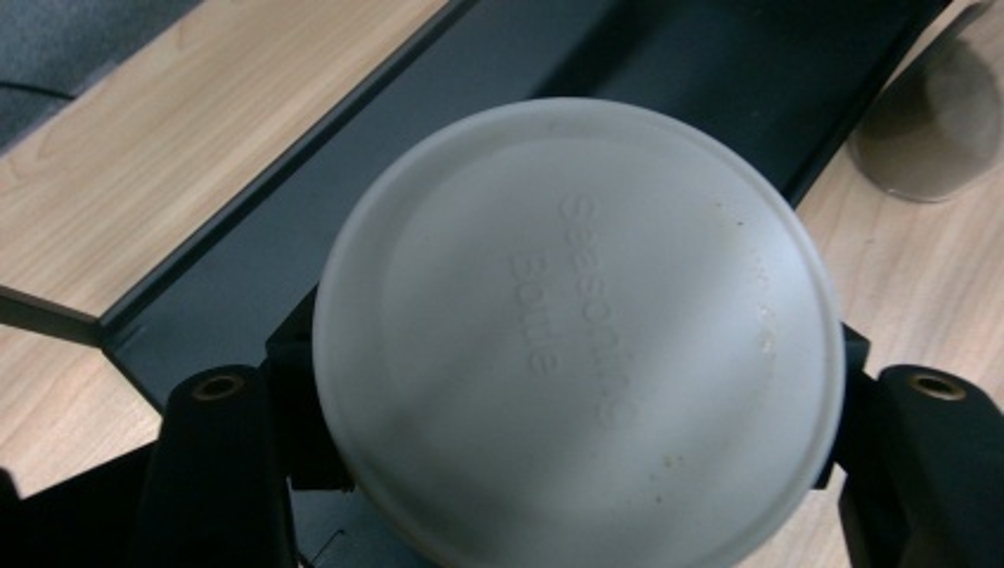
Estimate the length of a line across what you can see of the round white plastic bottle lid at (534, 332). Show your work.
Real size ≈ 7.7 cm
Edges: (313, 332), (839, 332)
Size in pixels = 839 − 313 = 526 px
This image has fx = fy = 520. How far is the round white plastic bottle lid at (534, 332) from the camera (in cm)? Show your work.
Distance = focal length × real size ÷ size in pixels = 520 × 7.7 ÷ 526 = 7.6 cm
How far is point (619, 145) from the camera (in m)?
0.09
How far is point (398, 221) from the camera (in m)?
0.08
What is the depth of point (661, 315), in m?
0.08
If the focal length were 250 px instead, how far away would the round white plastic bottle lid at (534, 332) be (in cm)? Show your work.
Distance = focal length × real size ÷ size in pixels = 250 × 7.7 ÷ 526 = 3.7 cm
